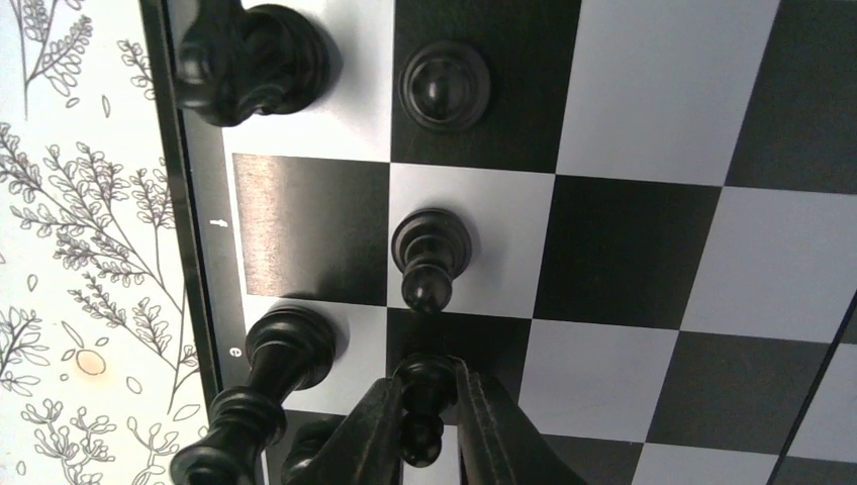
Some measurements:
sideways move to the board at pixel <627, 254>: 3.8 centimeters right
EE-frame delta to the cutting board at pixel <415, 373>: Not visible
black pawn (x, y): <426, 377>
